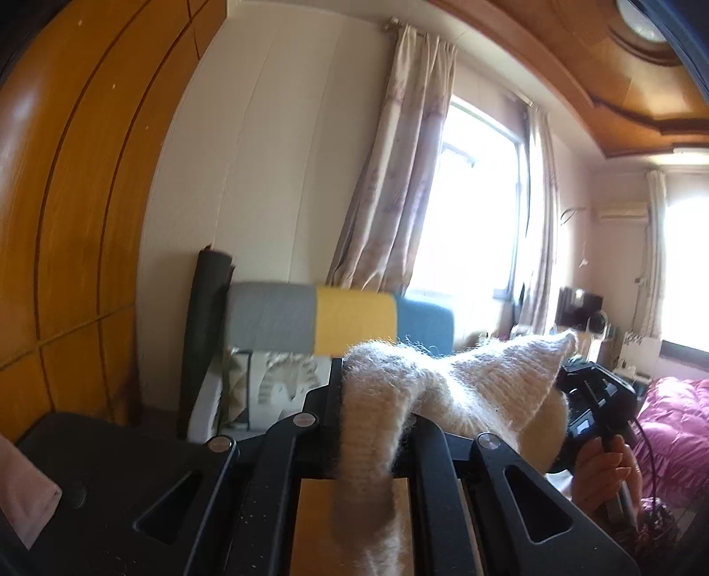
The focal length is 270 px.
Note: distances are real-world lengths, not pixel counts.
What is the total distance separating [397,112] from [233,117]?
86.7 cm

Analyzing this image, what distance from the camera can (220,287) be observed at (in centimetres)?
108.4

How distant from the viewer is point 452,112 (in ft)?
5.165

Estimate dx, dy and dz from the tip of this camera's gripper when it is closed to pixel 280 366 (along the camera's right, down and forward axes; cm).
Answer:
(-25.8, 23.6, 85.0)

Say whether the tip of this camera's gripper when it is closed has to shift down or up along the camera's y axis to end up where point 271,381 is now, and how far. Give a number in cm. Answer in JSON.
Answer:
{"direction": "down", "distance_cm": 28.5}

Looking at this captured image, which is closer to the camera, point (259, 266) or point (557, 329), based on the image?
point (259, 266)

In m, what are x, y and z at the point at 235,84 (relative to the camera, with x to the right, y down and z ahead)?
(-0.589, -1.090, 1.019)

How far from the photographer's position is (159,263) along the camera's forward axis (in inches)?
42.33

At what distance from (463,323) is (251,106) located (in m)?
1.804

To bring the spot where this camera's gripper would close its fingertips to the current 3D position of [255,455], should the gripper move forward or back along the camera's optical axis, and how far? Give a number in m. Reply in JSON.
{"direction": "back", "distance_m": 0.061}

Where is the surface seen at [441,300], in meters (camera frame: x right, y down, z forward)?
(0.551, 0.037, 1.581)

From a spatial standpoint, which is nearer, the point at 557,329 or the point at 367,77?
the point at 367,77

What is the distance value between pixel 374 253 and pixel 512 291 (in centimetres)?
130.2

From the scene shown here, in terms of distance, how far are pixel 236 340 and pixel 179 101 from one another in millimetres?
1239

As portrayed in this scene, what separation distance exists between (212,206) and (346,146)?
738 mm

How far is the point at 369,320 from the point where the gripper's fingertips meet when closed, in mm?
1102

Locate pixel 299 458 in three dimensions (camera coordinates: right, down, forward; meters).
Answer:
(-0.015, 0.049, 0.070)

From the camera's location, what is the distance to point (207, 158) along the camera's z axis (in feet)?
3.493

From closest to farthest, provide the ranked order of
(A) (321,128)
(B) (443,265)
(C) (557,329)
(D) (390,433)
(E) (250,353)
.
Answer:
(D) (390,433)
(E) (250,353)
(A) (321,128)
(B) (443,265)
(C) (557,329)

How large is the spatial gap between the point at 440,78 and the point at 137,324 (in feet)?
7.315

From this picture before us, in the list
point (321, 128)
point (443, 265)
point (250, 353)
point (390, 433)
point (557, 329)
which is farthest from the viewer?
point (557, 329)

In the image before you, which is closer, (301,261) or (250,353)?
(250,353)

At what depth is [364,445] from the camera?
0.073 metres

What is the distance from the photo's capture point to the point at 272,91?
3.594ft

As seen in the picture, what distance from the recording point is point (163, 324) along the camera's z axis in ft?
3.679

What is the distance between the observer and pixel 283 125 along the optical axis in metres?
1.157

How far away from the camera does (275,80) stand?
108.6 centimetres
